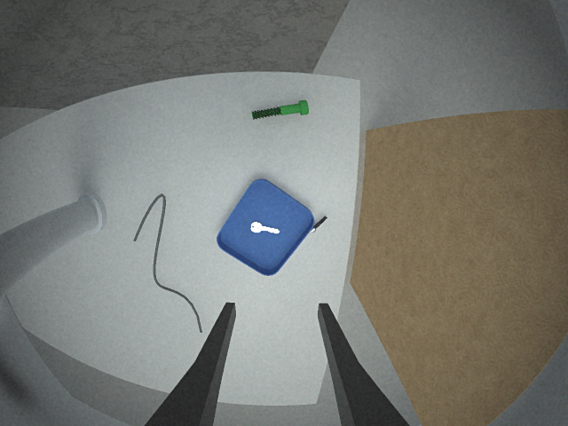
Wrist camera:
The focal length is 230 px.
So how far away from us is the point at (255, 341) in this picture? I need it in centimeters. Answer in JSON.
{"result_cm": 47.7}
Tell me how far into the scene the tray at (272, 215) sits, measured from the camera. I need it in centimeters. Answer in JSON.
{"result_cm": 39.4}
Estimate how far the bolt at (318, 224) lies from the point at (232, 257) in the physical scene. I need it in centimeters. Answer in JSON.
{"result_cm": 17.2}
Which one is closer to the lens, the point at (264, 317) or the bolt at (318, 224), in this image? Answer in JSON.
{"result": "bolt at (318, 224)"}
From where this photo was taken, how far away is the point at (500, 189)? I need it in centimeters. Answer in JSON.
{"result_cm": 33.8}
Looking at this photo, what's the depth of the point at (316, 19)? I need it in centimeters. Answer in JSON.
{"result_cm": 44.0}
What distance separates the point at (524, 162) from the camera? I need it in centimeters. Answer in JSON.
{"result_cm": 26.5}
